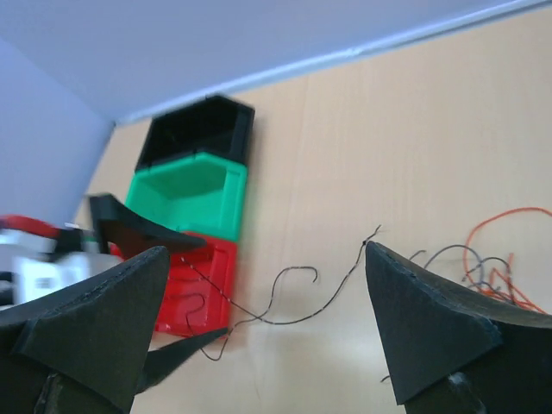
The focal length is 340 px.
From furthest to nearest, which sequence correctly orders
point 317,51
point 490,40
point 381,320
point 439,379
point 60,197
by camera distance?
1. point 60,197
2. point 317,51
3. point 490,40
4. point 381,320
5. point 439,379

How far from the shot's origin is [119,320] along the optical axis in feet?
0.339

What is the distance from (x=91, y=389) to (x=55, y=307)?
0.082ft

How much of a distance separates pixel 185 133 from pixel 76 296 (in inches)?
21.16

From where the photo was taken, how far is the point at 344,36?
0.554 meters

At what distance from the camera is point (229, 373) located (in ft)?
1.269

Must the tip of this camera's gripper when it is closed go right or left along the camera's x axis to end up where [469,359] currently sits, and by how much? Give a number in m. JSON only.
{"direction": "right", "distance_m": 0.044}

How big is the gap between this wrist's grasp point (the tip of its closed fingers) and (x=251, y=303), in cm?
28.5

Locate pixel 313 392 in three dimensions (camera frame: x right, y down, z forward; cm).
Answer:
(3.6, 18.4, 34.0)

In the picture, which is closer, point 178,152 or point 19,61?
point 178,152

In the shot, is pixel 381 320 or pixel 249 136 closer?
pixel 381 320

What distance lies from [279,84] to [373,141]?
225 mm

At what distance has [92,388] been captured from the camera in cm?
8.9

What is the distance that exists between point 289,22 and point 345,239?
37.3 centimetres

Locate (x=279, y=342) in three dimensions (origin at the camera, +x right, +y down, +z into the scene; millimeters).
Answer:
(2, 148, 378)

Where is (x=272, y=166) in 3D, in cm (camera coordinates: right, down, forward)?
(-0.8, -6.3, 50.4)

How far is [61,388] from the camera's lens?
0.076 m

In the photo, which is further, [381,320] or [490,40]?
[490,40]

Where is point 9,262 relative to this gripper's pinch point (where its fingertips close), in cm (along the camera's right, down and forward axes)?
(-11.8, 0.5, 0.6)

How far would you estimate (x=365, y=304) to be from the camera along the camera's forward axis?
1.173 feet

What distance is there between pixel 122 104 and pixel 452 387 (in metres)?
0.871

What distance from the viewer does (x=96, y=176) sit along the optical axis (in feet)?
2.322

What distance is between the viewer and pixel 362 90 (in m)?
0.497

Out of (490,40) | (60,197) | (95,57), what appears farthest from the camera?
(60,197)

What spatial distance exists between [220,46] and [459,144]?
439 millimetres

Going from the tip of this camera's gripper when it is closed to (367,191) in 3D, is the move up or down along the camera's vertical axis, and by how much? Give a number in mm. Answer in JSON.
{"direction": "up", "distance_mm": 42}

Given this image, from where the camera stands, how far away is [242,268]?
0.444m
